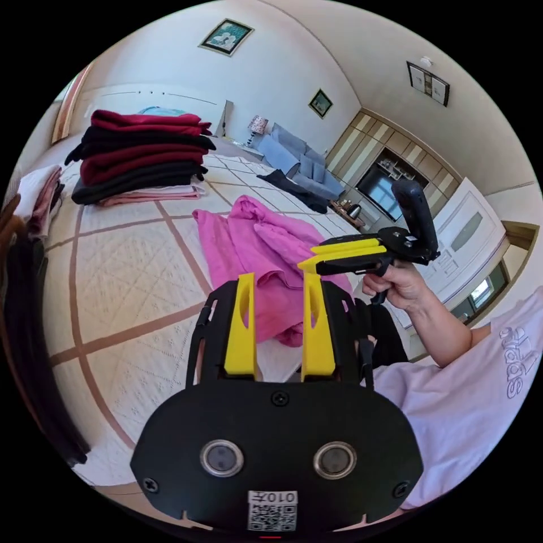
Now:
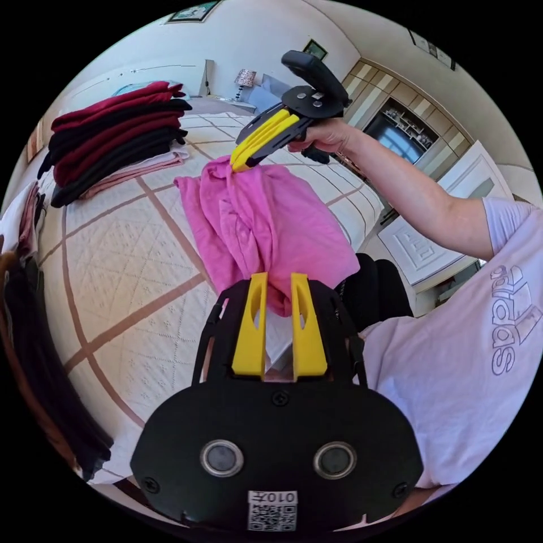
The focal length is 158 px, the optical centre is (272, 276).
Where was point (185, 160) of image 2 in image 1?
[201, 196]
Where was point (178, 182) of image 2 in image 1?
[198, 214]
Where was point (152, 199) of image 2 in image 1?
[169, 225]
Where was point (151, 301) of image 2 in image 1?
[158, 318]
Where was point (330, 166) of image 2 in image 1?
[327, 215]
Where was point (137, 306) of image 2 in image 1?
[143, 320]
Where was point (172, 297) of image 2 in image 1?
[180, 318]
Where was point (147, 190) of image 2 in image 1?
[165, 216]
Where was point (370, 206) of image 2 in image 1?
hidden
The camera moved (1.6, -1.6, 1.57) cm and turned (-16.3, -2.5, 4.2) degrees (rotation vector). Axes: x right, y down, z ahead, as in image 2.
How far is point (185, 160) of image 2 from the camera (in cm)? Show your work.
Match in image 1: (201, 196)
Lens distortion: too large to triangulate
Depth by eye ≈ 27.3 cm
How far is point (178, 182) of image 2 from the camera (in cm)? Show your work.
Match in image 1: (198, 214)
Lens distortion: too large to triangulate
Depth by eye ≈ 19.7 cm
